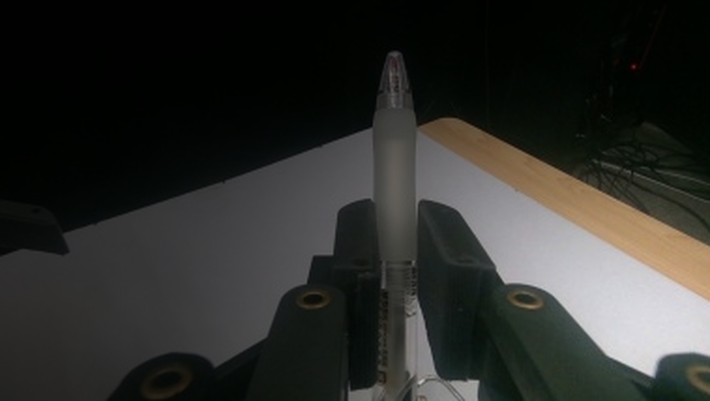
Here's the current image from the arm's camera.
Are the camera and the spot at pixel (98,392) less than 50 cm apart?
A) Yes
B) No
A
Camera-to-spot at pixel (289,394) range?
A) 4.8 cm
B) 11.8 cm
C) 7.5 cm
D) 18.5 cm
A
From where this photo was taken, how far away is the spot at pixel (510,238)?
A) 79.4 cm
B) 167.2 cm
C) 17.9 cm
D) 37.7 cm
D
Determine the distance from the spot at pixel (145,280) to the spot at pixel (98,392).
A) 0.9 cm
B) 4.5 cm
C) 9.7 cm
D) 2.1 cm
C
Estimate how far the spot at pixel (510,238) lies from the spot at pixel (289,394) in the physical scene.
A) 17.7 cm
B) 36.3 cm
B
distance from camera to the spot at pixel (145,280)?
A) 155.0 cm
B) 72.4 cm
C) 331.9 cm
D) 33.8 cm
D
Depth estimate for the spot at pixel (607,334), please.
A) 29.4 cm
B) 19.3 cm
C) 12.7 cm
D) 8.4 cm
A
